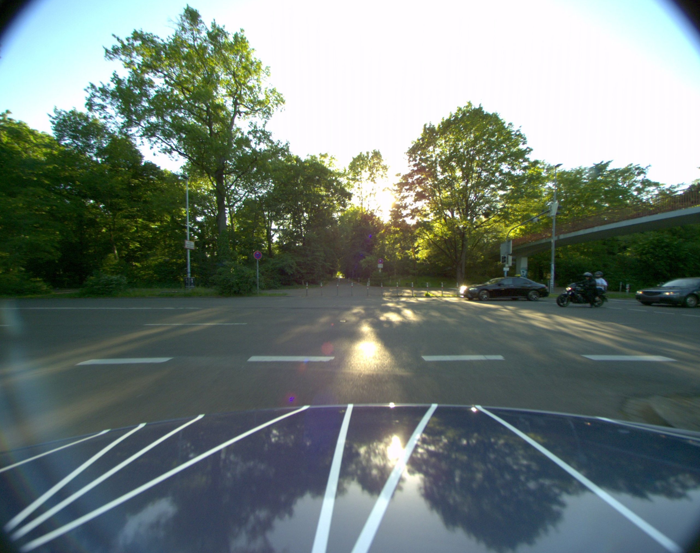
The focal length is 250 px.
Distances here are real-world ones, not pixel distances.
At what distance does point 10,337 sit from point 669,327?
18.4m

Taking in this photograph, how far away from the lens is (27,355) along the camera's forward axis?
5.13m

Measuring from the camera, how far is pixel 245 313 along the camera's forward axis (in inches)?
385

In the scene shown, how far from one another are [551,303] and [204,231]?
108 ft

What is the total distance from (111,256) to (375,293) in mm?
27159

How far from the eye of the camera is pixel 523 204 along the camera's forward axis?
2934 cm

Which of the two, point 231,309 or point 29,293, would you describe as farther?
point 29,293

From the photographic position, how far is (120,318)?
8.74m

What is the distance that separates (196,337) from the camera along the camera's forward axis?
6502mm

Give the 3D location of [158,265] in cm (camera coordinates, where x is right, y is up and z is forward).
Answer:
(-1946, 112, 2535)

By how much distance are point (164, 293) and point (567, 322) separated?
2232cm

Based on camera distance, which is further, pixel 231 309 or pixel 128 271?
pixel 128 271

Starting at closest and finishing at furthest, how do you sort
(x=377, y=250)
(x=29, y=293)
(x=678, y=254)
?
(x=29, y=293) < (x=678, y=254) < (x=377, y=250)

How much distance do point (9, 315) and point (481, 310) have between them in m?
18.2

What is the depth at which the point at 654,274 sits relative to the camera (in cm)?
2289

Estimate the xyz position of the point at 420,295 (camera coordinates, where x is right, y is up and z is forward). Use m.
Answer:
(5.10, -1.38, 17.96)

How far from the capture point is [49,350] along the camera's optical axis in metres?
5.45

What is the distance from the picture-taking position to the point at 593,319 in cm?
848

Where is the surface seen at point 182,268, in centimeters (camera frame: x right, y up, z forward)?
(-1778, 85, 2637)

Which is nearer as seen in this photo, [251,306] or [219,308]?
[219,308]

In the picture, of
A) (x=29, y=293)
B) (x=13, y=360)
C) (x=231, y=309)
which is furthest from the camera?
(x=29, y=293)

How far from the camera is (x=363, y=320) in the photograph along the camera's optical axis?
8.24 metres

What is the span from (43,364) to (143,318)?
14.7 ft
